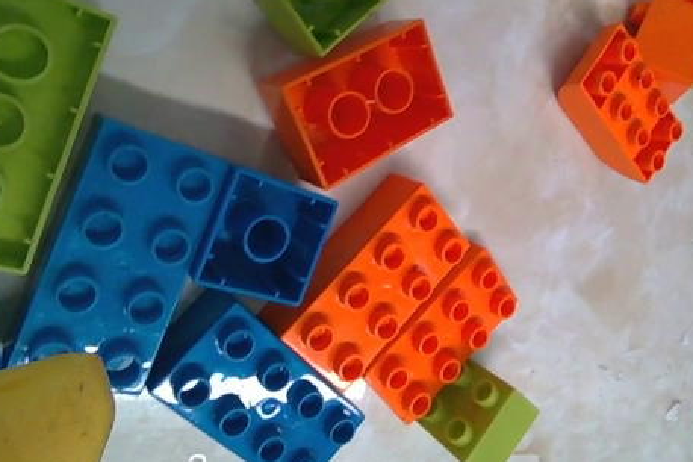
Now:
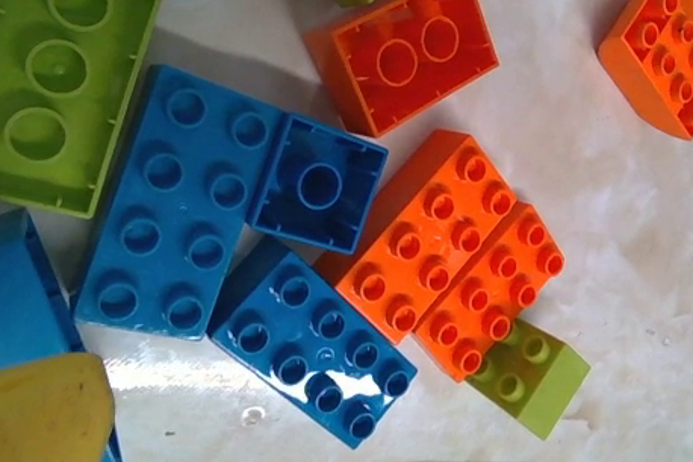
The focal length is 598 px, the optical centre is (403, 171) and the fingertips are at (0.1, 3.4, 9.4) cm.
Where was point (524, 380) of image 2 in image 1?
[472, 424]
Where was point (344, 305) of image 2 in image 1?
[290, 355]
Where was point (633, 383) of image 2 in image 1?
[585, 417]
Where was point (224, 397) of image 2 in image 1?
[166, 446]
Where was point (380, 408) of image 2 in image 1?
[325, 456]
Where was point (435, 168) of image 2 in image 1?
[386, 218]
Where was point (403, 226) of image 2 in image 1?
[352, 276]
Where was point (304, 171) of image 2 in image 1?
[251, 224]
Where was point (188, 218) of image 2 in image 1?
[128, 275]
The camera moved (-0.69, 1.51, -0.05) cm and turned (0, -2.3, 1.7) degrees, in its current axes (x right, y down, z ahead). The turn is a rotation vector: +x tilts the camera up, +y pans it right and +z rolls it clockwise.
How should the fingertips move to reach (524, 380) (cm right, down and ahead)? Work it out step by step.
Match in image 1: (472, 424)
Lens distortion: small
With the camera's turn undone = (472, 424) rotated by (0, 2.3, -1.7) degrees = (504, 423)
Disparity in y = 423 - 380 = 43 px
Pixels from centre = 423 - 171 = 252 px
Depth = (focal length * move down - pixels from centre * move ahead) / disparity = (598 * 1.51 - 252 * (-0.05)) / 43 = (902.98 - (-12.6)) / 43 = 915.58 / 43 = 21.3 cm
Right of the camera = (x - centre x) * depth / focal length = (524 - 403) * 21.3 / 598 = 4.3 cm
Down from the camera = (y - centre y) * depth / focal length = (380 - 171) * 21.3 / 598 = 7.4 cm
From the fingertips = (right, down, depth) - fingertips = (4.3, 7.4, 21.3) - (0.1, 3.4, 9.4) = (4.2, 4.0, 11.9) cm
Would closing now pinch that exact spot? no
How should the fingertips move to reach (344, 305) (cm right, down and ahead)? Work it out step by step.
Match in image 1: (290, 355)
Lens distortion: small
With the camera's turn undone = (290, 355) rotated by (0, 2.3, -1.7) degrees = (320, 357)
Disparity in y = 357 - 305 = 52 px
Pixels from centre = 357 - 171 = 186 px
Depth = (focal length * move down - pixels from centre * move ahead) / disparity = (598 * 1.51 - 186 * (-0.05)) / 52 = (902.98 - (-9.3)) / 52 = 912.28 / 52 = 17.5 cm
Right of the camera = (x - centre x) * depth / focal length = (344 - 403) * 17.5 / 598 = -1.7 cm
Down from the camera = (y - centre y) * depth / focal length = (305 - 171) * 17.5 / 598 = 3.9 cm
From the fingertips = (right, down, depth) - fingertips = (-1.7, 3.9, 17.5) - (0.1, 3.4, 9.4) = (-1.8, 0.5, 8.1) cm
Would closing now pinch that exact spot? no
